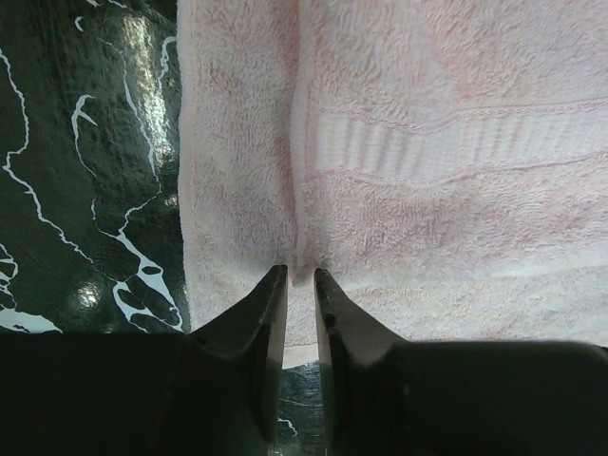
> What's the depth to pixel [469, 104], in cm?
12.6 cm.
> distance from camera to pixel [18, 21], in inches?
4.0 in.
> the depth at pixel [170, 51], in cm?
11.0 cm.
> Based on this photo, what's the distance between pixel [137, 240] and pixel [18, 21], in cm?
7.7 cm.
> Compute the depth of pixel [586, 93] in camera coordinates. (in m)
0.130 m.
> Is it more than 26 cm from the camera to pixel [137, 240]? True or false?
False.
